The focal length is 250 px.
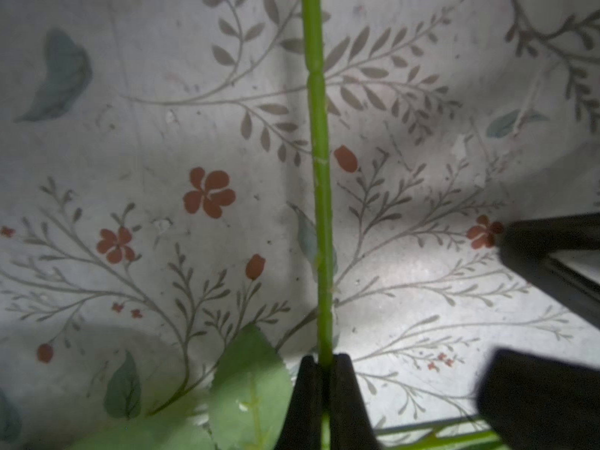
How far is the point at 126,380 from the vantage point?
10.5cm

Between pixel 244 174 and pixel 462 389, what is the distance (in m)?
0.130

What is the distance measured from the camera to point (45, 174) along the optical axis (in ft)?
0.278

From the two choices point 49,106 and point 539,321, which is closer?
point 49,106

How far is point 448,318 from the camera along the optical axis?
0.101 metres

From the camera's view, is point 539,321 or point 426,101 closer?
point 426,101

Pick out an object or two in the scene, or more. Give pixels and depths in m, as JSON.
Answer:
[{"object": "tablecloth", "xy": [119, 156], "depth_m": 0.084}, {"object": "stem", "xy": [318, 194], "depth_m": 0.087}]

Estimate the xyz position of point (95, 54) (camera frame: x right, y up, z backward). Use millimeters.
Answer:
(-57, 45, -77)

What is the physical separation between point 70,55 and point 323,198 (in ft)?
0.268

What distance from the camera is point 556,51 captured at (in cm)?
7.6

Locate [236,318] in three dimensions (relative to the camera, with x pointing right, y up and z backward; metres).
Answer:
(-0.024, -0.034, -0.099)

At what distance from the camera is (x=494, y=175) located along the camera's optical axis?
8.6 cm

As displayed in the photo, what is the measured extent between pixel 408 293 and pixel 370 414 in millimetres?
58

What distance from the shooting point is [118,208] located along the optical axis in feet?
0.288

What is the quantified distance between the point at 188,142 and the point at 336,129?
4.7cm

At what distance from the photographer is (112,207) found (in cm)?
8.8

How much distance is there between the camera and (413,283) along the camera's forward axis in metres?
0.097
